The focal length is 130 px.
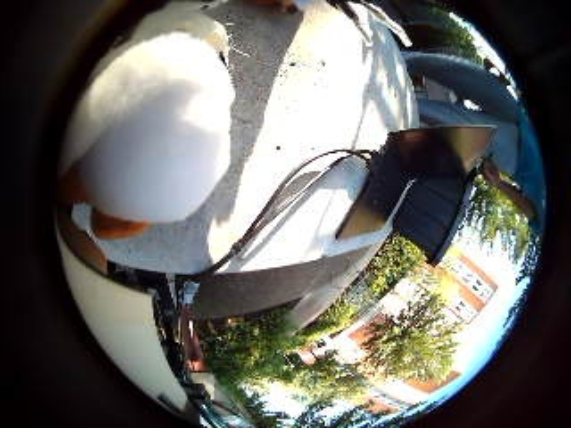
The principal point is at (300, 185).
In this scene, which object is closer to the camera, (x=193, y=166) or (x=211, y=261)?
(x=193, y=166)

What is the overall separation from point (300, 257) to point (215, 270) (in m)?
0.17

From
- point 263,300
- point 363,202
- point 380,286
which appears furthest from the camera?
point 380,286

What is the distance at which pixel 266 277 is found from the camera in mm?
1075

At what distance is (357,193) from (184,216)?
0.28 meters

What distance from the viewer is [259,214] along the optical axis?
141 millimetres

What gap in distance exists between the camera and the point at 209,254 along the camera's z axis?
0.14 meters

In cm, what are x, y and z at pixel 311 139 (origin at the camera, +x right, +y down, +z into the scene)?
(1.5, -6.4, 14.3)

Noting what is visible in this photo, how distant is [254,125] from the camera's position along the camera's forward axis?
0.10 metres

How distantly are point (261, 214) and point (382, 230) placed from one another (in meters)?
0.68

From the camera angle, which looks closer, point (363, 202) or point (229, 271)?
point (229, 271)

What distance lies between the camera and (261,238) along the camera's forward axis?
0.571ft

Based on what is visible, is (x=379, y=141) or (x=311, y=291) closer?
(x=379, y=141)

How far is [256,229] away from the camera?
0.15 m

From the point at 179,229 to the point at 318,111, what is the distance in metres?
0.19

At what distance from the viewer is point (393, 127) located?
235mm

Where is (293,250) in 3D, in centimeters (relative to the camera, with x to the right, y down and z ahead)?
(-0.7, 9.6, 23.0)

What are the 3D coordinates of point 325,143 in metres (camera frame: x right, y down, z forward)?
(0.034, -0.065, 0.156)

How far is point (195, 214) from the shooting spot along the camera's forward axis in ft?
0.36

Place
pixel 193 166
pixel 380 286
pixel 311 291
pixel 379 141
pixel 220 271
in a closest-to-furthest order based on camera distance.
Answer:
1. pixel 193 166
2. pixel 220 271
3. pixel 379 141
4. pixel 311 291
5. pixel 380 286

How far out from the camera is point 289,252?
227 millimetres

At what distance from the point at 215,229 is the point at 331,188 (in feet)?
0.55

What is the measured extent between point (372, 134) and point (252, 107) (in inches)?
7.81
